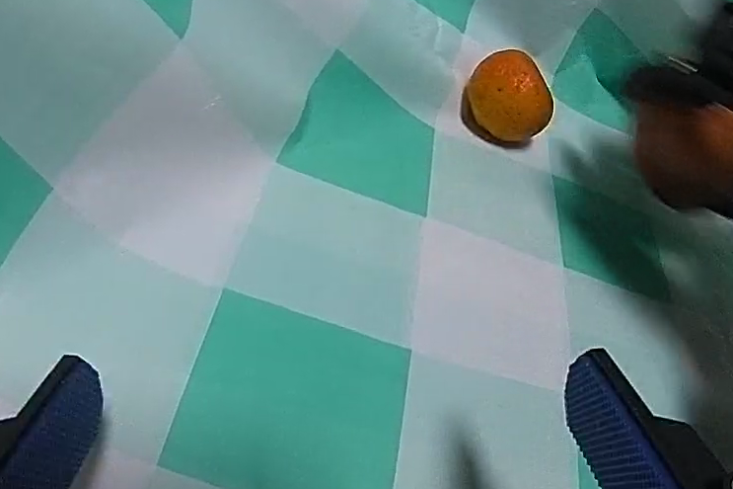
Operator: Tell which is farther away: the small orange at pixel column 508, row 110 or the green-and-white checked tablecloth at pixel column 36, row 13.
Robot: the small orange
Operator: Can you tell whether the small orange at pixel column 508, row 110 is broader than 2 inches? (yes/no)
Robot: no
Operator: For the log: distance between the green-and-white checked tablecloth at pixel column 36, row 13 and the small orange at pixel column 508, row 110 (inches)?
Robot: 7.3 inches
